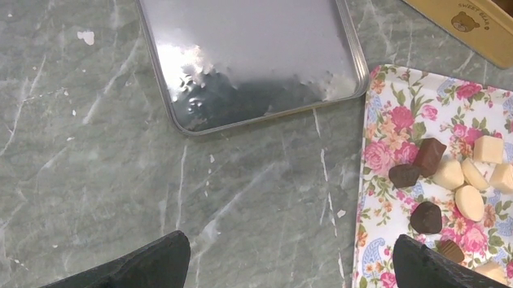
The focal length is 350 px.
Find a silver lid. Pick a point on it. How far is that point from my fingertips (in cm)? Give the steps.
Where the fingertips would meet: at (289, 238), depth ≈ 14.9 cm
Silver lid: at (252, 57), depth ≈ 31.4 cm
Ahead = object depth - fingertip depth = 31.4 - 14.9 = 16.5 cm
Right of the fingertips ≈ -3.9 cm
Down from the fingertips ≈ -14.3 cm
Distance = √(ahead² + right² + down²) = √(16.5² + (-3.9)² + (-14.3)²) = 22.2 cm
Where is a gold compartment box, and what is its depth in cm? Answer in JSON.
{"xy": [497, 28], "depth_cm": 34.5}
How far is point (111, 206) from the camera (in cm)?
28.0
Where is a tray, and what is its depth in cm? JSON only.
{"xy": [391, 122], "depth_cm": 35.2}
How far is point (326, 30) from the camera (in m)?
0.335
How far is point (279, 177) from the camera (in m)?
0.320
